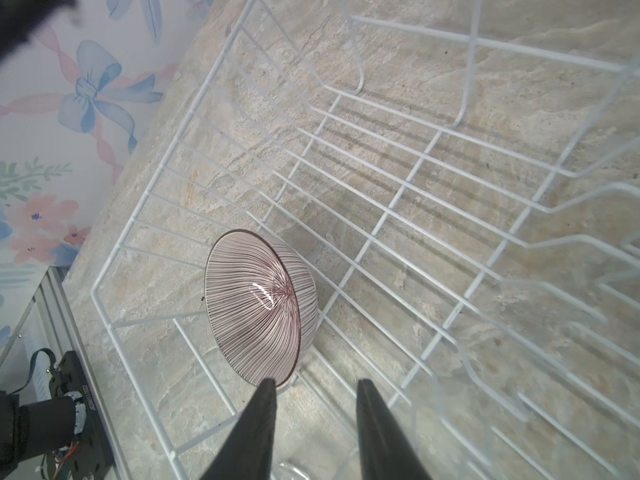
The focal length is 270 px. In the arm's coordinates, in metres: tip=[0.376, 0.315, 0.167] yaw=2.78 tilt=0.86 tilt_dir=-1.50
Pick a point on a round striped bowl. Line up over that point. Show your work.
Round striped bowl: at (260, 284)
Going straight down, the gripper lands at: (392, 352)
Offset right in the image ≈ -0.108 m
Offset up in the image ≈ 0.056 m
Image right, in the arm's axes = (cos(yaw), sin(yaw)) = (cos(2.78), sin(2.78)) = (-0.935, 0.354)
Image up, in the arm's axes = (-sin(yaw), cos(yaw)) = (-0.354, -0.935)
Move = offset right × image right + offset up × image up = -0.108 × (-0.935, 0.354) + 0.056 × (-0.354, -0.935) = (0.081, -0.091) m
Target = tip + move = (0.376, 0.315) + (0.081, -0.091) = (0.457, 0.224) m
Length of the move = √(0.081² + (-0.091)²) = 0.122 m
Lined up before moving (within 0.02 m)? 0.122 ≥ 0.02, so no
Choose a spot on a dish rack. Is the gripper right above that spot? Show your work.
Dish rack: at (524, 415)
Going straight down, the gripper lands at: (392, 352)
Offset right in the image ≈ 0.084 m
Offset up in the image ≈ -0.033 m
Image right, in the arm's axes = (cos(yaw), sin(yaw)) = (cos(2.78), sin(2.78)) = (-0.935, 0.354)
Image up, in the arm's axes = (-sin(yaw), cos(yaw)) = (-0.354, -0.935)
Move = offset right × image right + offset up × image up = 0.084 × (-0.935, 0.354) + (-0.033) × (-0.354, -0.935) = (-0.067, 0.061) m
Target = tip + move = (0.376, 0.315) + (-0.067, 0.061) = (0.309, 0.376) m
Length of the move = √((-0.067)² + 0.061²) = 0.091 m
Lined up (within 0.02 m)? 0.091 ≥ 0.02, so no
